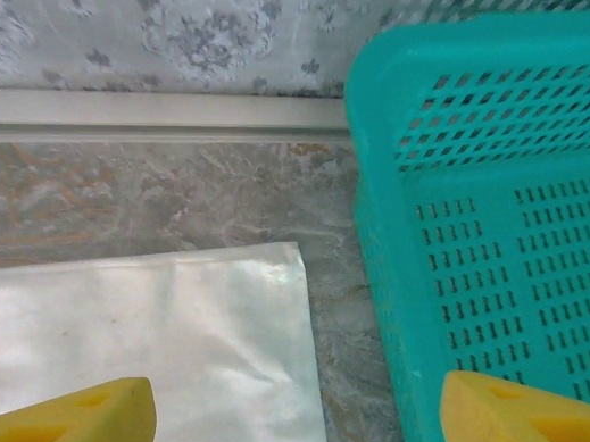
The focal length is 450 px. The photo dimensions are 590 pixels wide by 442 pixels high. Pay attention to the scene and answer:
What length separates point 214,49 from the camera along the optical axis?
23.3 centimetres

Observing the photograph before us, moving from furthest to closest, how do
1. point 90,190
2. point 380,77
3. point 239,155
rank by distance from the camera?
point 239,155, point 90,190, point 380,77

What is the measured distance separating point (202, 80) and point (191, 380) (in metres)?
0.166

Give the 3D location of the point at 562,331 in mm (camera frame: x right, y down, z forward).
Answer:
(162, 67, 267)

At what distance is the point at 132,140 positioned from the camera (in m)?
0.241

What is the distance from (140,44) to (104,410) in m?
0.198

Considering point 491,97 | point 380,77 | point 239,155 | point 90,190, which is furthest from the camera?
point 239,155

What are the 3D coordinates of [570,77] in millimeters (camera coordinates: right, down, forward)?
(127, -66, 205)

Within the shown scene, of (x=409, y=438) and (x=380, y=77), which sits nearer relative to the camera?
(x=380, y=77)

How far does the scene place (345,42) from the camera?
0.780 ft

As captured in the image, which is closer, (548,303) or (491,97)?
(491,97)

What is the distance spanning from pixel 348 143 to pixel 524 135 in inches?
3.89

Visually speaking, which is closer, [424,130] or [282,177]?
[424,130]

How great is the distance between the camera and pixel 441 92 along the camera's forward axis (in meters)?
0.192

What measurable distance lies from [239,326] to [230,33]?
0.149 meters

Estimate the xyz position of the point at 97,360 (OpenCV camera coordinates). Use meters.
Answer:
(-0.095, 0.067, 0.211)

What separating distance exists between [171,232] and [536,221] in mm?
226

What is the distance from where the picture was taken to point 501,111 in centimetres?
22.1

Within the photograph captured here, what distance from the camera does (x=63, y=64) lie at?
23.3 centimetres

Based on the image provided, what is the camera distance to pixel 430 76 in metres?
0.180

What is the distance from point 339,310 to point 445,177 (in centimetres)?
10.5

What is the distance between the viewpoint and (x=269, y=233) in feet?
0.806

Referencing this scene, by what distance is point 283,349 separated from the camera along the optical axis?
0.761 feet
